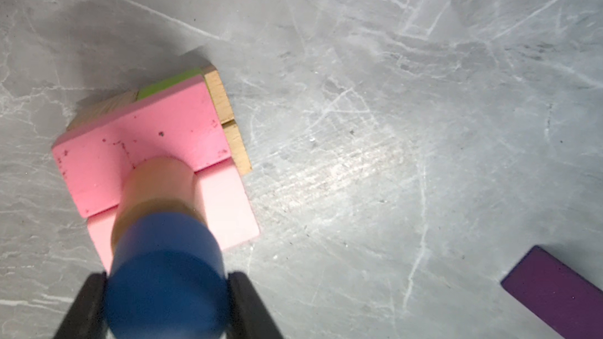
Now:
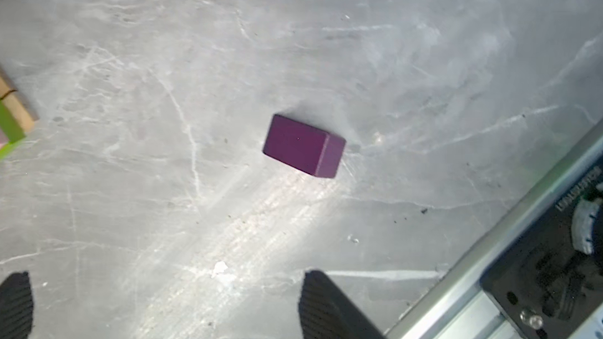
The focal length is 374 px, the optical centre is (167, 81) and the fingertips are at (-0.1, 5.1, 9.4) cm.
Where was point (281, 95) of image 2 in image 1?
[554, 226]
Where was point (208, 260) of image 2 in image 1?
out of view
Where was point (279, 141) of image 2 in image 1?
[536, 283]
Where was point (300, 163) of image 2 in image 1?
[552, 317]
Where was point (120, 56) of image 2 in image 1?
[378, 112]
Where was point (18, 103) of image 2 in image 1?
[239, 140]
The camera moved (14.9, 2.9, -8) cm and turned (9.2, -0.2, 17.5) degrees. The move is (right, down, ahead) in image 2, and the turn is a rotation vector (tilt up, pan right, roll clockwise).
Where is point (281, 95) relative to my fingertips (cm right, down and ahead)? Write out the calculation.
Same point in image 1: (554, 226)
Lens distortion: small
Corrected for the turn = (554, 226) rotated by (-9.2, 0.2, -17.5) degrees = (613, 165)
Shift in x = 613 - 281 = 332 px
Pixels from centre = 613 - 167 = 446 px
Depth = (focal length * move right - pixels from centre * move ahead) / shift = (374 * 14.9 - 446 * (-8)) / 332 = (5572.6 - (-3568)) / 332 = 9140.6 / 332 = 27.5 cm
Right of the camera = (x - centre x) * depth / focal length = (281 - 167) * 27.5 / 374 = 8.4 cm
Down from the camera = (y - centre y) * depth / focal length = (95 - 81) * 27.5 / 374 = 1.0 cm
Offset = (right, down, depth) - fingertips = (8.4, 1.0, 27.5) - (-0.1, 5.1, 9.4) = (8.5, -4.1, 18.1) cm
Between the fingers? no
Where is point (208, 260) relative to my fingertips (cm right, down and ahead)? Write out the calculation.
Same point in image 1: out of view, so can't triangulate
Depth by eye ≈ 27.7 cm
Right of the camera ≈ 3.0 cm
Down from the camera ≈ 12.4 cm
Offset = (right, down, depth) - fingertips = (3.0, 12.4, 27.7) - (-0.1, 5.1, 9.4) = (3.1, 7.3, 18.3) cm
Between the fingers? no
